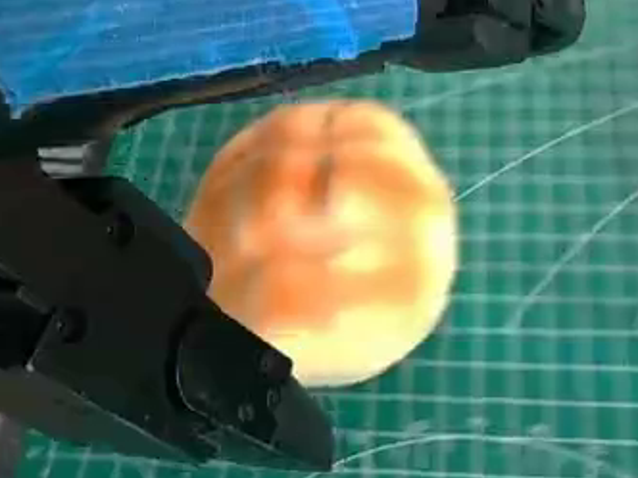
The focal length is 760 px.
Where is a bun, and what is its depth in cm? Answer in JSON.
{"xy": [321, 240], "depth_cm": 18.7}
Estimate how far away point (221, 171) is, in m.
0.206
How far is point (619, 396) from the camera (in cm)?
20.1
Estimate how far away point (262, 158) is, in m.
0.201
